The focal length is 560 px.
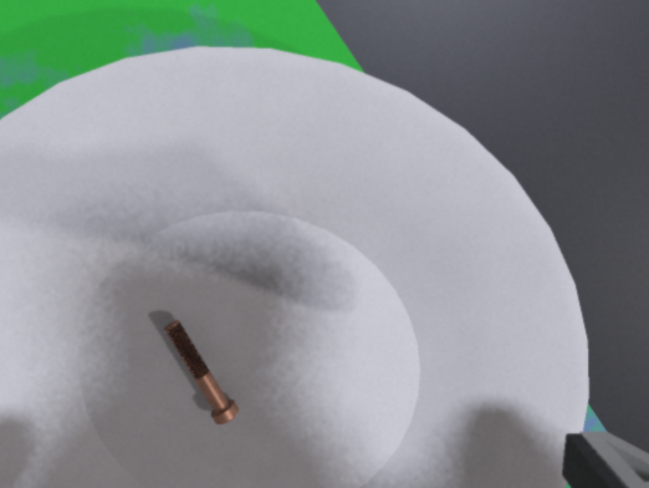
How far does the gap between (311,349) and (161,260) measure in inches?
1.54

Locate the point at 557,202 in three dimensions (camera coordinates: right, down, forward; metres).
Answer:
(0.052, -0.009, 0.127)

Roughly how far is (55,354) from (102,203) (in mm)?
39

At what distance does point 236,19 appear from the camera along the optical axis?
0.12m

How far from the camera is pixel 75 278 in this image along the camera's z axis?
0.12m

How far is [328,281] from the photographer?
125mm

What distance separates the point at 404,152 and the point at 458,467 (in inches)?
2.93

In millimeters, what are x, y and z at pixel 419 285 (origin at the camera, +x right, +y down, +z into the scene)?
(21, 9, 122)

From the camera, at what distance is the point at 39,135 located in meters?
0.10

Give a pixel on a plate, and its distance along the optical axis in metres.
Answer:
(290,293), 0.125 metres

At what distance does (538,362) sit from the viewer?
0.12 metres

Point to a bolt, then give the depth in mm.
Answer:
(202,375), 125 mm

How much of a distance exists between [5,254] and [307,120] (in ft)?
0.22

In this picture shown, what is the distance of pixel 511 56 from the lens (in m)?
0.12

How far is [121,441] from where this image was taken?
134mm

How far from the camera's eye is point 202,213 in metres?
0.12
